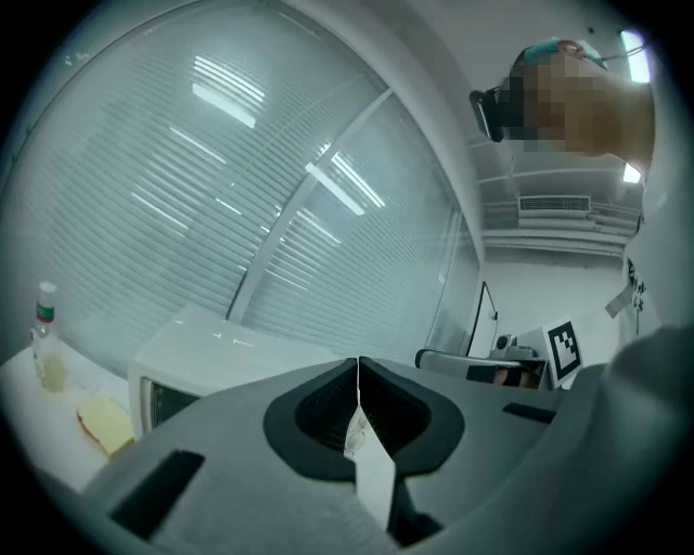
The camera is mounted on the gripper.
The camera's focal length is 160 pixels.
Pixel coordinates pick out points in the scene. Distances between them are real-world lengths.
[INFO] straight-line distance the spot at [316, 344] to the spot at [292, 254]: 30.2 cm
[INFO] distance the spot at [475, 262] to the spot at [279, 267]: 208.9 cm
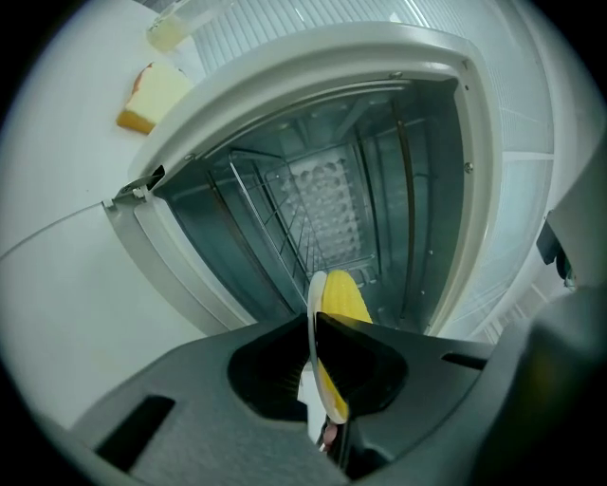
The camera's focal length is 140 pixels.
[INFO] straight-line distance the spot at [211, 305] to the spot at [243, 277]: 5.3 cm
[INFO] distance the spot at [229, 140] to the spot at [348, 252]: 34.3 cm
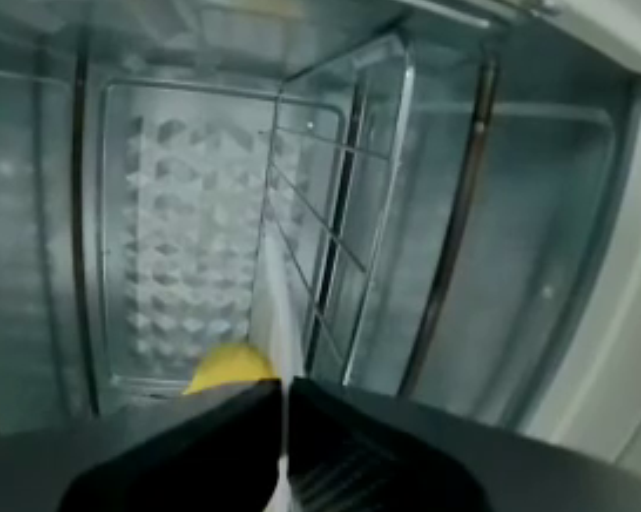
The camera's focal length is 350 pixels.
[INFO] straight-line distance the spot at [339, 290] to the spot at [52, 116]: 23.3 cm
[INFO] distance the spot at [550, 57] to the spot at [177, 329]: 32.5 cm
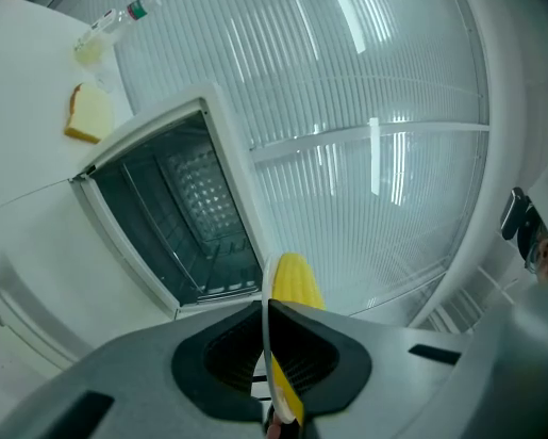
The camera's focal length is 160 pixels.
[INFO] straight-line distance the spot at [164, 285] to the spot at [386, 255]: 89.2 cm
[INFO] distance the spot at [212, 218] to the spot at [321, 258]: 46.1 cm
